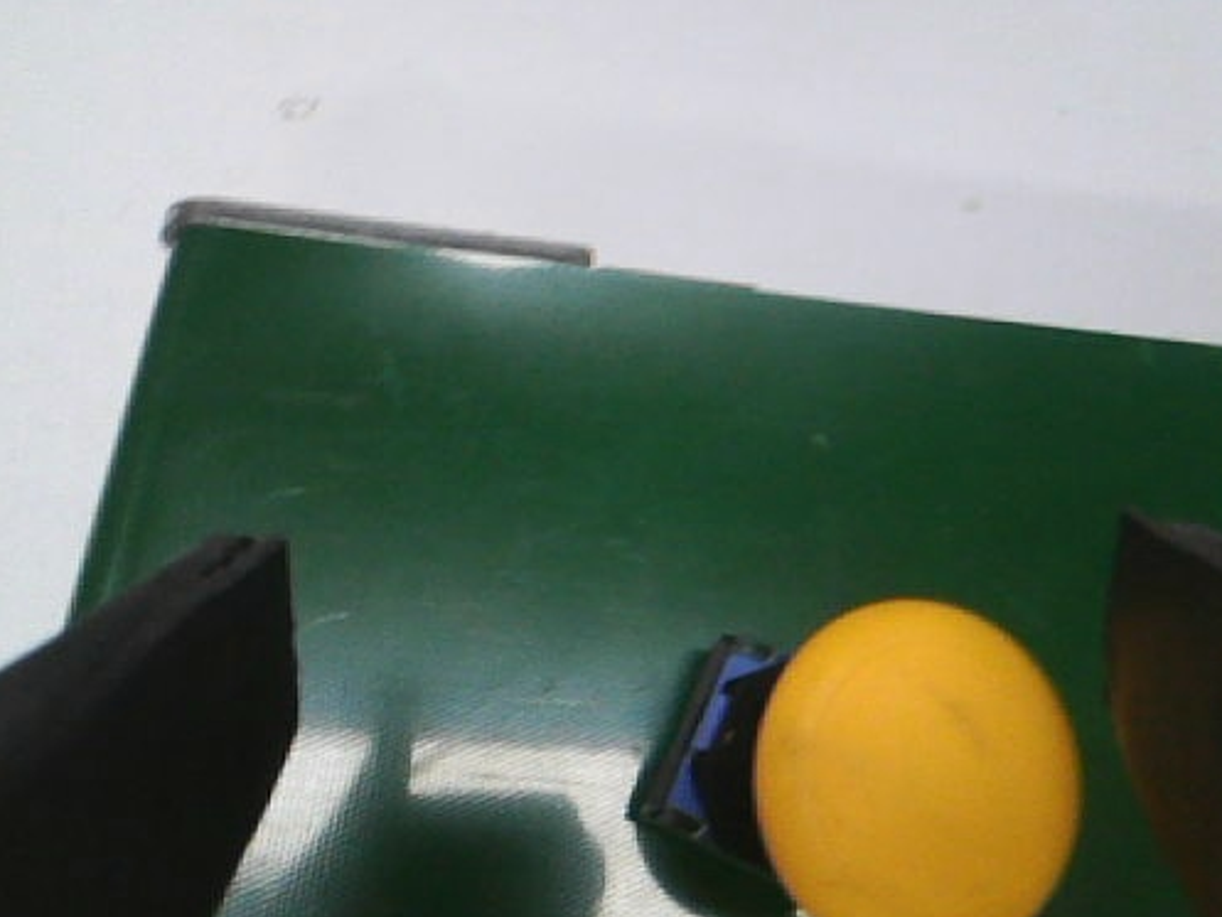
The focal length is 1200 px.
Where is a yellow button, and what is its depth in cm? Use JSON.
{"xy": [918, 783], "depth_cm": 13.0}
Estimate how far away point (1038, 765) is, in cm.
13.4
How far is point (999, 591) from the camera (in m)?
0.218
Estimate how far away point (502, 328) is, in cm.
22.4
